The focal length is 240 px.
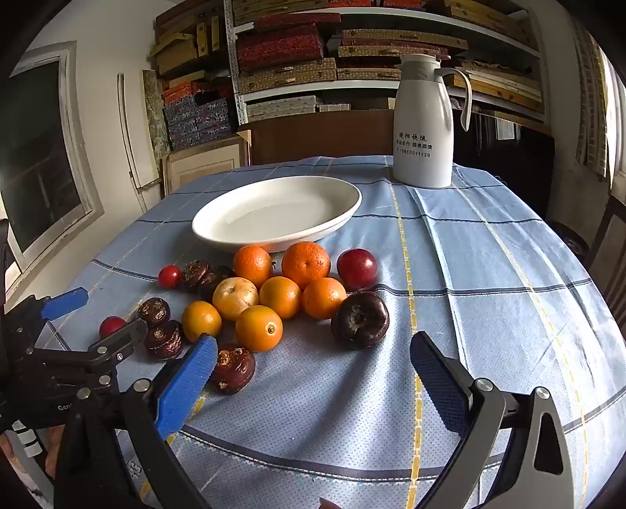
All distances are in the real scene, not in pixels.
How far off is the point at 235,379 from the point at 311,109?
1.343 meters

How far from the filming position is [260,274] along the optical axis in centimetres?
22.7

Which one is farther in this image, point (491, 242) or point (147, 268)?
point (147, 268)

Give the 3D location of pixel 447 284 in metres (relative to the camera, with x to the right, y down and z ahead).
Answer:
(0.136, 0.018, 0.221)

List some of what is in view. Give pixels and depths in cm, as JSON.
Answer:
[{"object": "chestnut", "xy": [233, 368], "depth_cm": 15.1}]

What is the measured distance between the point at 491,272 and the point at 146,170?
5.691 feet

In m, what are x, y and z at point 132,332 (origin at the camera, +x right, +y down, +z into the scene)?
(-0.124, 0.045, 0.125)

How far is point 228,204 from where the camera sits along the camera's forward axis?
406 mm

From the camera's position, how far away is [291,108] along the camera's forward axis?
1.117 m

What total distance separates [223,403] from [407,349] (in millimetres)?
144

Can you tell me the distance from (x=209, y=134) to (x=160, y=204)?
1024mm

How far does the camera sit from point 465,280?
0.221 meters

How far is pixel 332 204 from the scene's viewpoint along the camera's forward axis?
0.384 metres

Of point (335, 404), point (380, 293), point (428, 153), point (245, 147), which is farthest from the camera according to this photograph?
point (245, 147)

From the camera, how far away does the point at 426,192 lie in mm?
431

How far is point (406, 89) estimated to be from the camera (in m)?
0.367

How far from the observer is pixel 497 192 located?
0.394 meters

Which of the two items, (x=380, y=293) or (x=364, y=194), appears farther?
(x=364, y=194)
